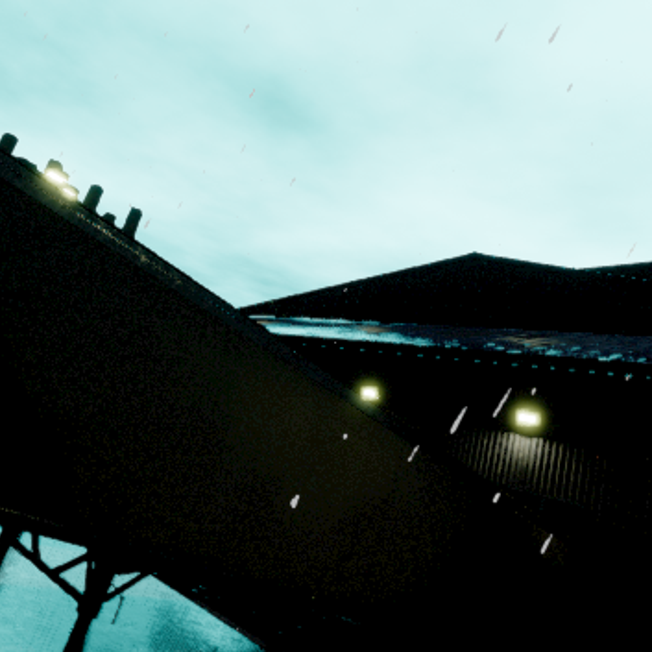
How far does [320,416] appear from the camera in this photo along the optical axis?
26.7ft

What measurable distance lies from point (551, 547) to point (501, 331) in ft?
17.4

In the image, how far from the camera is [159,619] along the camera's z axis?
8501mm

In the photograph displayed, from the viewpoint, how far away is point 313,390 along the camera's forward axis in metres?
7.99

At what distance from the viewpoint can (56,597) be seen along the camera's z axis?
7850 mm

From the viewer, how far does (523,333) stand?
16.1m

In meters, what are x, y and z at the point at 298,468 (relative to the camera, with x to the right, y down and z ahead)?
(-0.41, 1.82, 7.83)

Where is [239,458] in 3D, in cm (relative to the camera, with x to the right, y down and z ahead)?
(-106, 156, 704)

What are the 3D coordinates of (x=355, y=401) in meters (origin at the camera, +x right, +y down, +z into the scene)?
(0.36, 1.06, 8.67)

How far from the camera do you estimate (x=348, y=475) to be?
8.63 metres

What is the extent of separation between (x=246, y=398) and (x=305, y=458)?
1.39 m

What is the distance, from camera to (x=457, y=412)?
58.7 feet

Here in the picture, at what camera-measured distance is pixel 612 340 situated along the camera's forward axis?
1405 centimetres

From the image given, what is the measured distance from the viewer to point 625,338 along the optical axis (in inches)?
577
